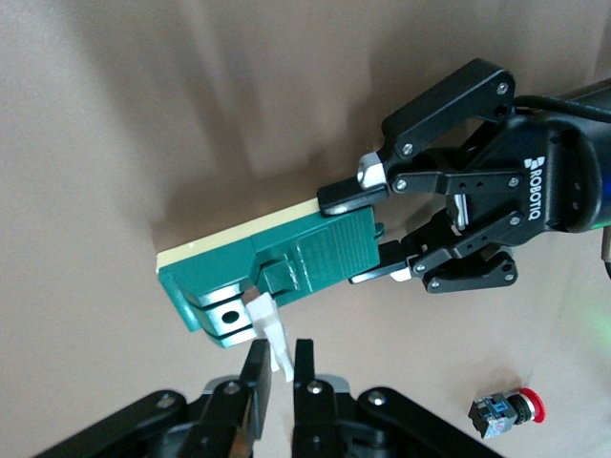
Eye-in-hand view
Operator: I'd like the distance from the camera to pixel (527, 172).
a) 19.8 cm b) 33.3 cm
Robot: a
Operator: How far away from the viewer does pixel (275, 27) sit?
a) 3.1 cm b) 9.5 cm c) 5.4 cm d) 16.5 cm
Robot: d
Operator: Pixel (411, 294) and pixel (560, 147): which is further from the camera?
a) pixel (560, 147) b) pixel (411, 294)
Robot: b
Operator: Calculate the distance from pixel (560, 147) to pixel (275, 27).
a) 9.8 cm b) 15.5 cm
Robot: b
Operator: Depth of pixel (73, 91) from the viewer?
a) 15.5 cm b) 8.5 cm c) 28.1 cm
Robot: a
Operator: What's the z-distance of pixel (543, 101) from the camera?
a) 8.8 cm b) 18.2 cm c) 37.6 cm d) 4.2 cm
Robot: b
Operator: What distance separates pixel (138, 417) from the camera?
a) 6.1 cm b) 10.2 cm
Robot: b
